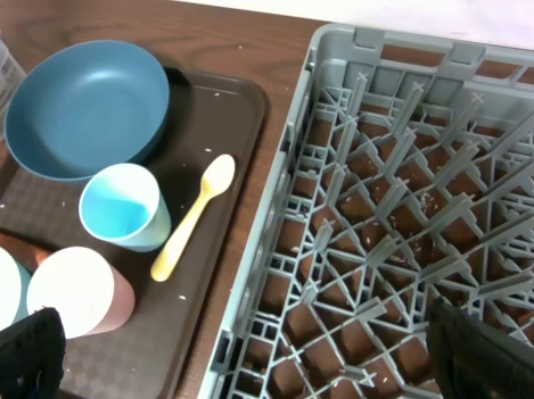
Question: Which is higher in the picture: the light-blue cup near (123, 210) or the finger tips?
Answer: In the picture, the light-blue cup near (123, 210) appears higher than the finger tips.

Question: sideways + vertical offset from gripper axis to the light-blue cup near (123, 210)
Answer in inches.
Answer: The gripper should go 4.8 in to the left and 3.8 in down.

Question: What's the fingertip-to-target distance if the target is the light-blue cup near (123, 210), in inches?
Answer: 12.4 in in a straight line.

